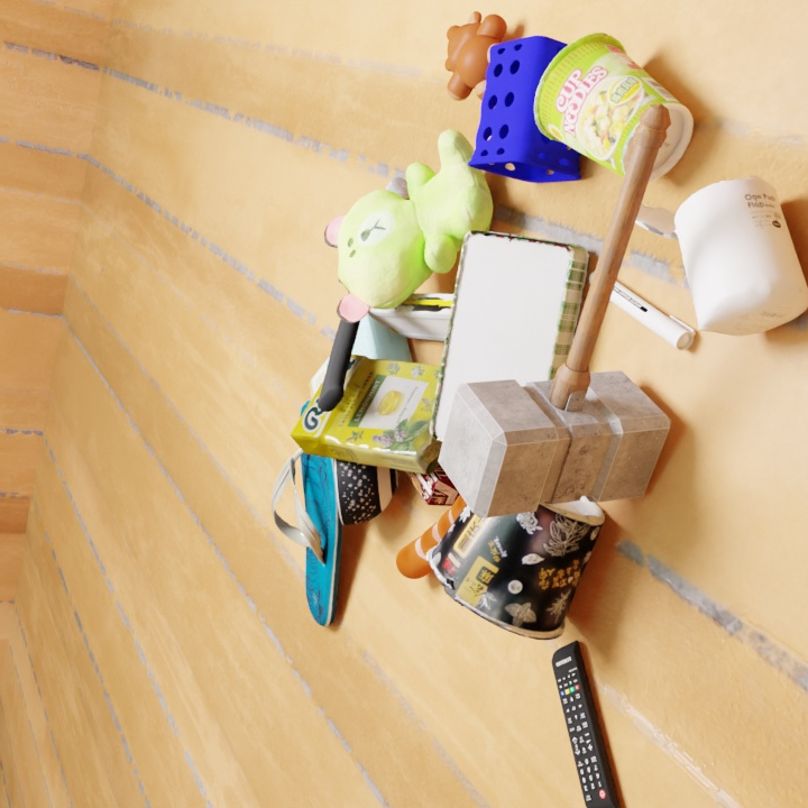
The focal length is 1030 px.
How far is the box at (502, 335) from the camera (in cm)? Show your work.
Edge pixels: (477, 232), (442, 440)
Real size parallel to the image plane ≈ 19.7 cm
Apparent size = √((477 - 442)² + (440 - 232)²) = 211 px
Depth = focal length × real size / apparent size = 1030 × 19.7 / 211 = 96.2 cm
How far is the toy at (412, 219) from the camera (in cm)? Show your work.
Edge pixels: (337, 312), (490, 189)
Real size parallel to the image plane ≈ 20.7 cm
Apparent size = √((490 - 337)² + (312 - 189)²) = 196 px
Depth = focal length × real size / apparent size = 1030 × 20.7 / 196 = 108.8 cm
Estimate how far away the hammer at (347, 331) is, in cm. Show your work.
Edge pixels: (407, 183), (322, 402)
Real size parallel to the image plane ≈ 26.8 cm
Apparent size = √((407 - 322)² + (402 - 183)²) = 235 px
Depth = focal length × real size / apparent size = 1030 × 26.8 / 235 = 117.5 cm
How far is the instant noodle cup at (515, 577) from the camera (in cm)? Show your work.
Edge pixels: (427, 557), (590, 557)
Real size parallel to the image plane ≈ 14.2 cm
Apparent size = 590 - 427 = 163 px
Depth = focal length × real size / apparent size = 1030 × 14.2 / 163 = 89.7 cm
